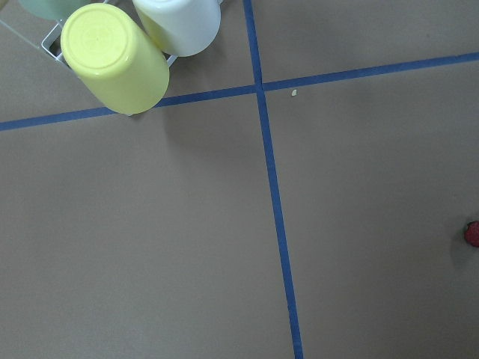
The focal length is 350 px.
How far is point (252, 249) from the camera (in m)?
0.403
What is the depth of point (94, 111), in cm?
40.8
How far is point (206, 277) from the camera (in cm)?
40.2
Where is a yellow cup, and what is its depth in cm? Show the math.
Pixel: (107, 50)
Endpoints: (86, 85), (143, 31)
Size in pixels = √((143 − 86)² + (85 − 31)²) = 79 px
Real size ≈ 6.0 cm
Distance from the camera = focal length × real size / size in pixels = 350 × 6.0 / 79 = 26.6 cm
